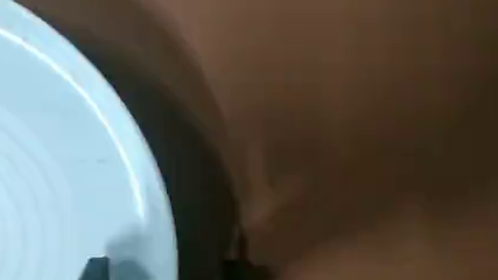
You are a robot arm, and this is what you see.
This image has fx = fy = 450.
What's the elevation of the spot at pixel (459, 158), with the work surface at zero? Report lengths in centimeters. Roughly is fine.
0 cm.
